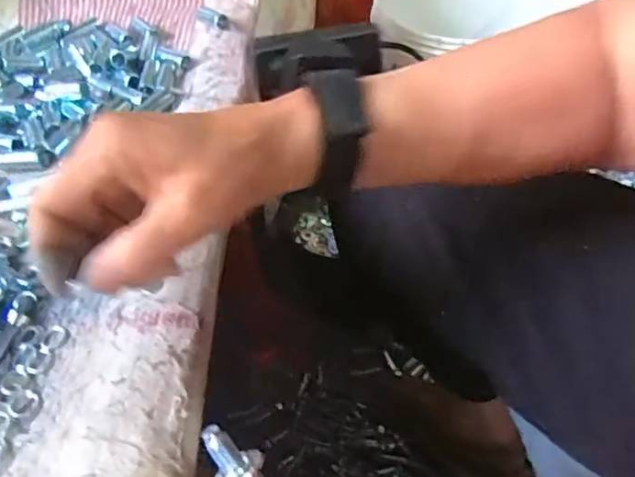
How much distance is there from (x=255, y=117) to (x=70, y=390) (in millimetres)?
167

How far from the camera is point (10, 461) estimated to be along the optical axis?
0.26m

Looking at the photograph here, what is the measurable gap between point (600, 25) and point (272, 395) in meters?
0.66

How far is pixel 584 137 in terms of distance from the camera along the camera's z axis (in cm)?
28.2

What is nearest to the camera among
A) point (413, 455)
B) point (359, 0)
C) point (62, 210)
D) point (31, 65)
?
point (62, 210)

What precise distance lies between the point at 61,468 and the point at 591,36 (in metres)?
0.32

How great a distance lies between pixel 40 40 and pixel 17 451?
1.205 feet

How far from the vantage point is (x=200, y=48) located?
47.0 centimetres

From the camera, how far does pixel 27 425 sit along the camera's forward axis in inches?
10.77

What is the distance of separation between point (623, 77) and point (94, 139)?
0.24m

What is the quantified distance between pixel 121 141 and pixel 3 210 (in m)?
0.19

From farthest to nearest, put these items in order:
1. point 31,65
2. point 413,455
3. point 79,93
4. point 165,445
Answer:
point 413,455
point 31,65
point 79,93
point 165,445

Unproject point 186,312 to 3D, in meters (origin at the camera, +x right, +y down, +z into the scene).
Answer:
(-0.071, 0.040, 0.304)

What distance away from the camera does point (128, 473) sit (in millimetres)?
249

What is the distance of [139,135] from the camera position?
224 mm

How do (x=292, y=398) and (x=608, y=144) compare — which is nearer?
(x=608, y=144)

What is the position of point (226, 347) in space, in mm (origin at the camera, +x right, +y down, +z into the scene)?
(-135, 161, 829)

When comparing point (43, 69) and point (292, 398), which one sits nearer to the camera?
point (43, 69)

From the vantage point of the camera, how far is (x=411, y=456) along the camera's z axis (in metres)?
0.68

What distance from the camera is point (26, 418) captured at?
10.85 inches

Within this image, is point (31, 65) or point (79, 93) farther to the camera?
point (31, 65)

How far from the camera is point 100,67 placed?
444 millimetres

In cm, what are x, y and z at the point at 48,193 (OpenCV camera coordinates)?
(-10.7, -1.8, 22.2)
